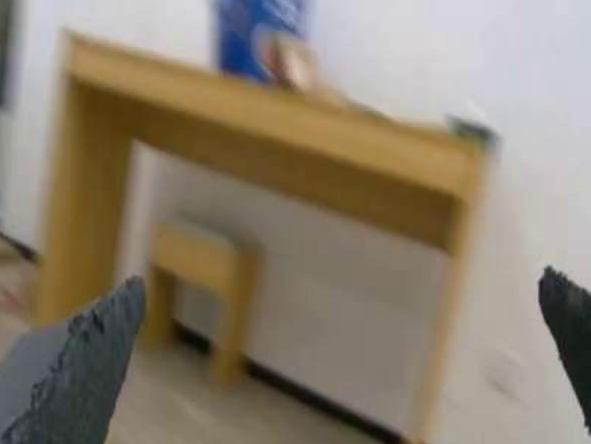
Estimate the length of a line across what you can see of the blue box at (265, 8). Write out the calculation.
True size: about 32.2 cm
Opposite edges: (213, 8), (310, 8)
Apparent size = 310 - 213 = 97 px
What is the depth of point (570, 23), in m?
1.483
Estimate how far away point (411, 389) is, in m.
1.753
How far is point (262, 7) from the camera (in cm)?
145.9
